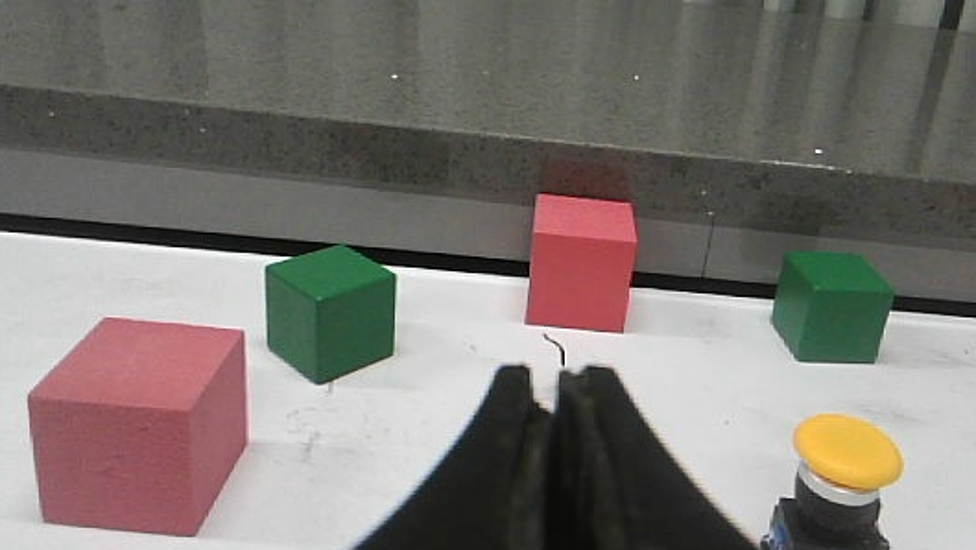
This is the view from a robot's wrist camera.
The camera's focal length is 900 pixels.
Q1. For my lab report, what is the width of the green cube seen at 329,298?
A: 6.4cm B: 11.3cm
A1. A

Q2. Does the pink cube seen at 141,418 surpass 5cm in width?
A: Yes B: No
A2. A

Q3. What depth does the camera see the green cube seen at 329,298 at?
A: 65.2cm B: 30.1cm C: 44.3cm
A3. C

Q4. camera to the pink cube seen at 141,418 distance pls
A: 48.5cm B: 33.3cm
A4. B

